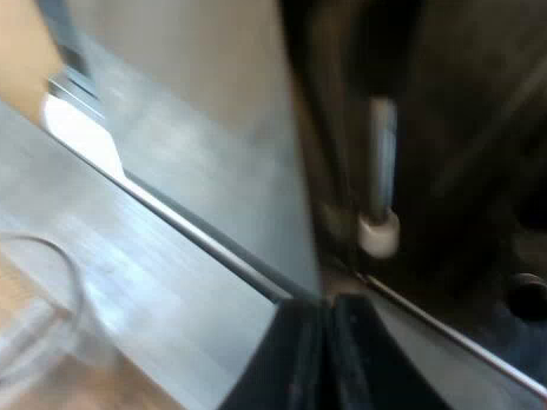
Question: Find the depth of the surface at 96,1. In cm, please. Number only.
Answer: 24.2

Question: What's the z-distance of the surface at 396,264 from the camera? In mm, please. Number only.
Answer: 273

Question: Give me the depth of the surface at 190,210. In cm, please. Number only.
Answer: 30.4

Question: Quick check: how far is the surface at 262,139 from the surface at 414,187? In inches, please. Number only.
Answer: 3.1

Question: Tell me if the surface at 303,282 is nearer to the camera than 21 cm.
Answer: No.

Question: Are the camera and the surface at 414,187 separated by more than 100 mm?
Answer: Yes.

